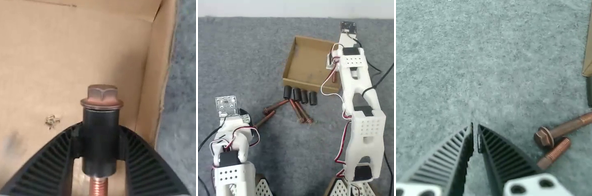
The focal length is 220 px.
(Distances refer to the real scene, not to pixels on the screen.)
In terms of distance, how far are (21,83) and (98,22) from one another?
0.072 m

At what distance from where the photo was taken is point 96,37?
16.1 cm

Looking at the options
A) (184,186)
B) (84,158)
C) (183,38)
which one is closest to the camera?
(184,186)

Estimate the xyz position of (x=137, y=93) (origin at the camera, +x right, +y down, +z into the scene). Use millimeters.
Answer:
(28, -3, 158)

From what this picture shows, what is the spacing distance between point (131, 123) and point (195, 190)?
61 millimetres

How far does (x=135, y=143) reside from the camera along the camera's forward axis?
111 mm

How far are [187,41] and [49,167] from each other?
116 millimetres

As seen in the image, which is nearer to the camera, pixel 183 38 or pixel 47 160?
pixel 47 160

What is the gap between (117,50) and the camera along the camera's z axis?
159 mm

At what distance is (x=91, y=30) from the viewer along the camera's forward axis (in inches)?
6.36

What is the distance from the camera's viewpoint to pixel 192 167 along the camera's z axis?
0.487ft

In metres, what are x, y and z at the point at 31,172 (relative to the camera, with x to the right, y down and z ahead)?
(-0.027, 0.030, 0.093)

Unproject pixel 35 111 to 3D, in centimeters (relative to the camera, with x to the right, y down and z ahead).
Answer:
(-4.6, 1.0, 16.9)

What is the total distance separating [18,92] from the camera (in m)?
0.171

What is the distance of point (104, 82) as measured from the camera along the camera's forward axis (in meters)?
0.161

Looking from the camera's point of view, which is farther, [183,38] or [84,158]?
[183,38]

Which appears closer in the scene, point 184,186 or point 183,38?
point 184,186

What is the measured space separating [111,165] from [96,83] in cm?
6.4

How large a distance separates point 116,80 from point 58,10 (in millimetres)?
65

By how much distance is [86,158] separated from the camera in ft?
0.390

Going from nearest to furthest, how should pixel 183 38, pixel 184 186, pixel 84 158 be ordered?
pixel 184 186 < pixel 84 158 < pixel 183 38

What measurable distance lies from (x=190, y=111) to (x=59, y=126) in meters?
0.093

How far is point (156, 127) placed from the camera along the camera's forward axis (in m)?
0.122
